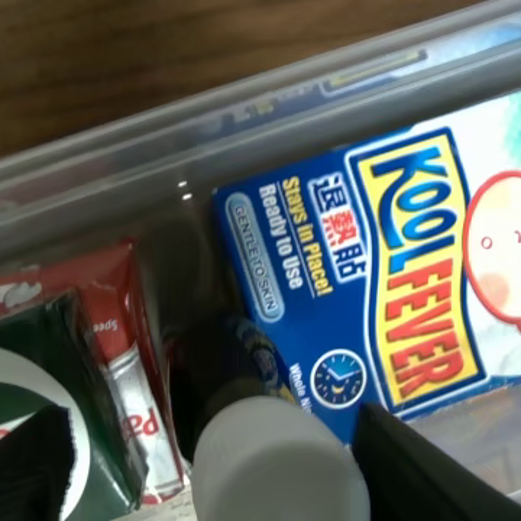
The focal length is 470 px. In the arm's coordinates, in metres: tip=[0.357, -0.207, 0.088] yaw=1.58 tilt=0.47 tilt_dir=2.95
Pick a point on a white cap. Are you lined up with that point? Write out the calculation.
White cap: pixel (275, 468)
Where the gripper would land: (196, 427)
Offset right in the picture ≈ 0.009 m
Offset up in the picture ≈ 0.003 m
Picture right, in the arm's axes = (cos(yaw), sin(yaw)) = (cos(1.58), sin(1.58)) = (-0.009, 1.000)
Picture up, in the arm's axes = (-sin(yaw), cos(yaw)) = (-1.000, -0.009)
Move = offset right × picture right + offset up × picture up = 0.009 × (-0.009, 1.000) + 0.003 × (-1.000, -0.009) = (-0.003, 0.009) m
Goal = tip + move = (0.357, -0.207) + (-0.003, 0.009) = (0.354, -0.198) m
Distance to move = √((-0.003)² + 0.009²) = 0.009 m
Lined up (within 0.02 m)? 0.009 < 0.02, so yes
